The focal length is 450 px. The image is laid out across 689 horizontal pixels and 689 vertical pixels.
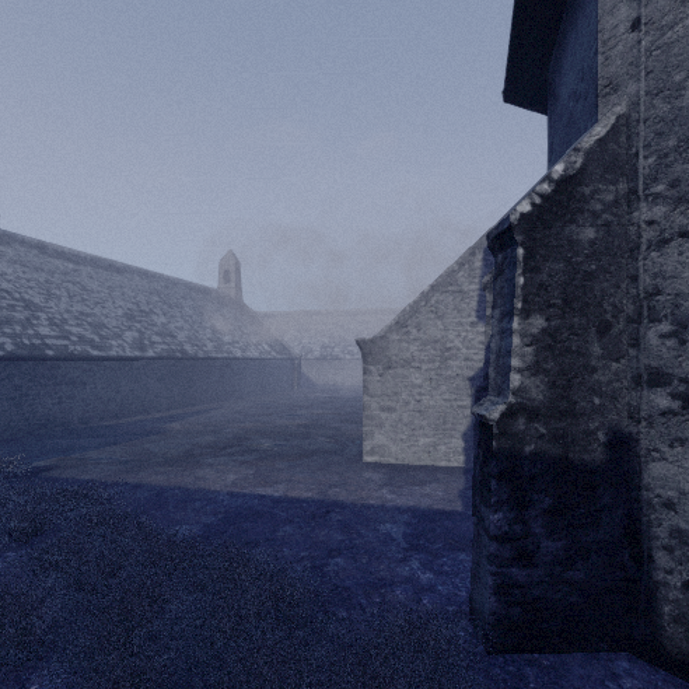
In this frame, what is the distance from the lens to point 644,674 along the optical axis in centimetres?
381

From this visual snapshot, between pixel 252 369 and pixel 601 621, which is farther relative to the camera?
pixel 252 369

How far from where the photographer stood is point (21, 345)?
16.3m

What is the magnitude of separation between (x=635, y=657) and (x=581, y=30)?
21.3ft

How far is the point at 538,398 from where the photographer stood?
4174 mm

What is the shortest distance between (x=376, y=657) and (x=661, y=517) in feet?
9.07

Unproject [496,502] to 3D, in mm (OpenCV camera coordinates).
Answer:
(1414, 1472, 4121)

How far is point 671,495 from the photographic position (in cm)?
387

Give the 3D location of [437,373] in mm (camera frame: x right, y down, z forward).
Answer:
(2407, 764, 11549)

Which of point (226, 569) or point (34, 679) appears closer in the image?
point (34, 679)

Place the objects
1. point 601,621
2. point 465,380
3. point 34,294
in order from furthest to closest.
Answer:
point 34,294, point 465,380, point 601,621

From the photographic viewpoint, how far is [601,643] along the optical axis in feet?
13.4

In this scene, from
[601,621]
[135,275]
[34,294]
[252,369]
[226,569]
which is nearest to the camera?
[601,621]

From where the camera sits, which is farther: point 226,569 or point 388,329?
point 388,329

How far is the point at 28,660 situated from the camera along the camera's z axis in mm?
3929

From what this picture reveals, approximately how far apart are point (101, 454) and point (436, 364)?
9.84 meters

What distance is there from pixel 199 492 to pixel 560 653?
23.3 ft

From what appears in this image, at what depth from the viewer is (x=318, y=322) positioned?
55613 mm

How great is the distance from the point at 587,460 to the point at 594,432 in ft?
0.88

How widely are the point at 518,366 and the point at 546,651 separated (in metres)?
2.67

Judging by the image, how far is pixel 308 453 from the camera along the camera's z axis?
1303 cm

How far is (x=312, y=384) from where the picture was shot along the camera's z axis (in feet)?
163

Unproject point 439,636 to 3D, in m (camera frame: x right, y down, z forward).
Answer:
(0.84, 2.60, 3.89)
